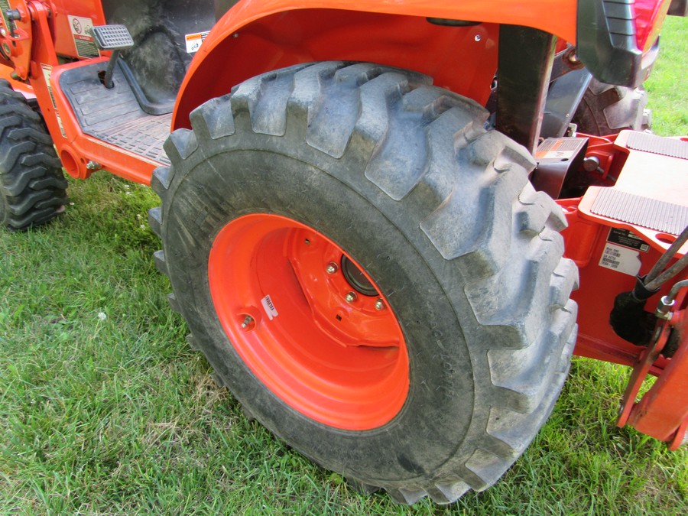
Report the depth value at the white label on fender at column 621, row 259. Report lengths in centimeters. 112.7 cm.
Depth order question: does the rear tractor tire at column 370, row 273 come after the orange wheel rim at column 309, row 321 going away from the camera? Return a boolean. False
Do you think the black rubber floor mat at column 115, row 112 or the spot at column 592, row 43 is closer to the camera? The spot at column 592, row 43.
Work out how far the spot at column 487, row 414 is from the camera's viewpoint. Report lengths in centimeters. 101.7 cm.
